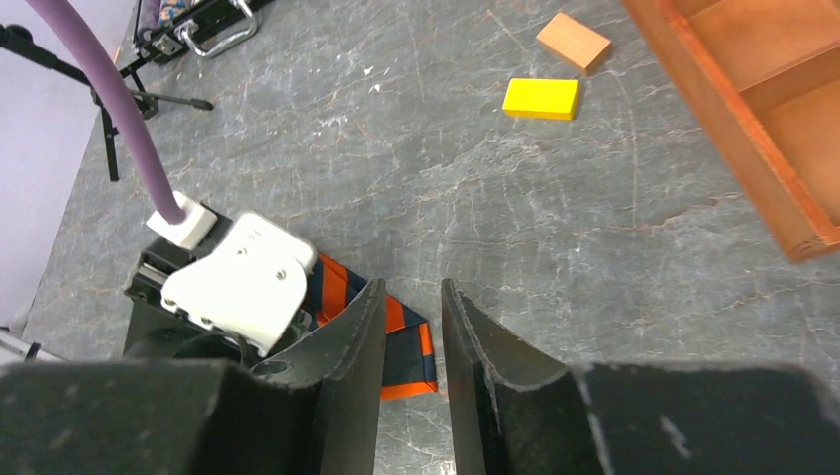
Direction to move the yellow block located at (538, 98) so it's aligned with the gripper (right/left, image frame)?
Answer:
left
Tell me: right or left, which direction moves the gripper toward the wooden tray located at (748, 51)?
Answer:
right
